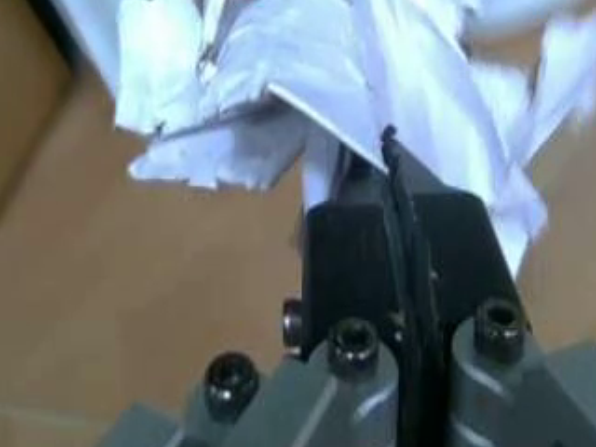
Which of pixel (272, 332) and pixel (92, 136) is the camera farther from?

pixel (92, 136)

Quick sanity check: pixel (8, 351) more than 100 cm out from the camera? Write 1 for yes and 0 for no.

0

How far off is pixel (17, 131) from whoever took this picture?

77.3 cm

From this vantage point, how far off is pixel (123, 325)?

55.4 cm

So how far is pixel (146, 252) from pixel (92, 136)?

21.2 cm

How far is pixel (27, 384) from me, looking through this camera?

56.8 cm

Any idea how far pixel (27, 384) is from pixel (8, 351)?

5.4 cm

